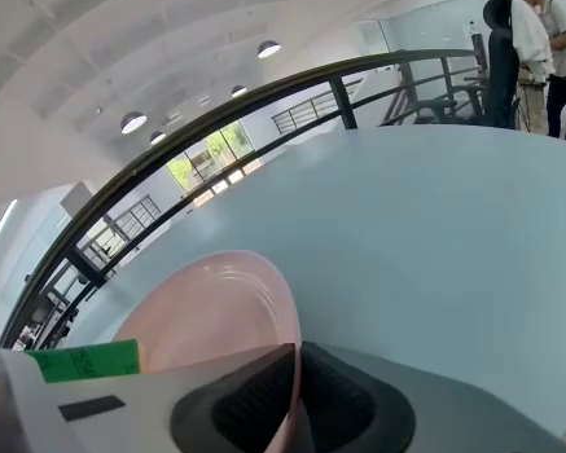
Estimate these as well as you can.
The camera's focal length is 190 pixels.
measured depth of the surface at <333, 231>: 22.6 cm
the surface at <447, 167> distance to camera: 22.1 cm
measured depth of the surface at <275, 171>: 56.5 cm
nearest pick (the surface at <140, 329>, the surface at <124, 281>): The surface at <140, 329>
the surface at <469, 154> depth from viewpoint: 21.9 cm
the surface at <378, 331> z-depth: 11.4 cm
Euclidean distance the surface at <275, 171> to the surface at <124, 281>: 53.9 cm
